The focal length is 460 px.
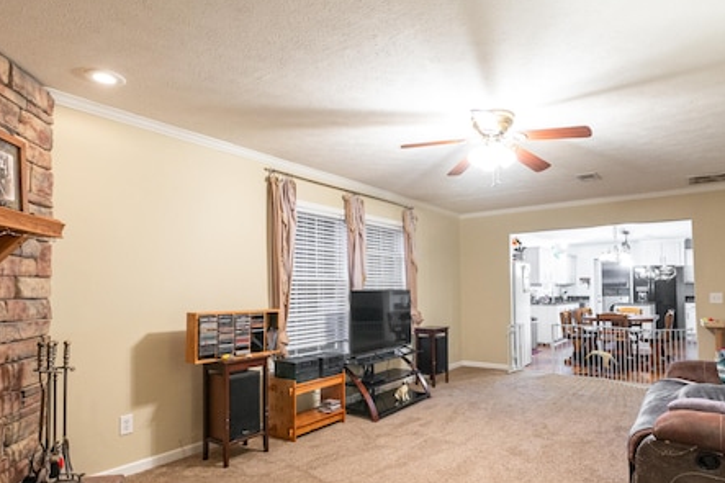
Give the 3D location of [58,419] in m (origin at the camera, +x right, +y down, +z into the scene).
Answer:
(-1.84, 1.09, 2.81)

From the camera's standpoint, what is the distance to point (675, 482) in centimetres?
203

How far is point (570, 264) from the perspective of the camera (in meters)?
11.1

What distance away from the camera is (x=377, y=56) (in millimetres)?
2474

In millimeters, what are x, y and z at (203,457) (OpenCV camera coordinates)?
(-1179, 1622, 3377)

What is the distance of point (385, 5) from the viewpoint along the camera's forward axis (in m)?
2.06

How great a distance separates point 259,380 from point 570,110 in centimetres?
302

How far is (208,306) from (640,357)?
6393 millimetres

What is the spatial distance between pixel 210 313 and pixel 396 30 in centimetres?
224

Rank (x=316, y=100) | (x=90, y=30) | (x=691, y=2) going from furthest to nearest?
(x=316, y=100) > (x=90, y=30) > (x=691, y=2)

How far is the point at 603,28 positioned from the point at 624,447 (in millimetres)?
2977

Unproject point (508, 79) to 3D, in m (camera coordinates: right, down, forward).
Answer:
(0.86, -0.94, 2.69)

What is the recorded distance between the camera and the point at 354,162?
445 centimetres

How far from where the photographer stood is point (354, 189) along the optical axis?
5.26 metres

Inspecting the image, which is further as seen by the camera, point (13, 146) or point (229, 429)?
point (229, 429)

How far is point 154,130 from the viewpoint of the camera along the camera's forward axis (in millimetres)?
3492

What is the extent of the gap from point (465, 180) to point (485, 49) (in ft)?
9.12

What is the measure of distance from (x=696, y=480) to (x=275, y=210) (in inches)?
140

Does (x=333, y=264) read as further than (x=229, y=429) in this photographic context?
Yes

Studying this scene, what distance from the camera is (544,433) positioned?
12.3 feet

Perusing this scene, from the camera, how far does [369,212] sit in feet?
18.1

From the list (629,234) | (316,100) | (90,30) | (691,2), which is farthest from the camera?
(629,234)

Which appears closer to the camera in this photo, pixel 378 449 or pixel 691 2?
pixel 691 2
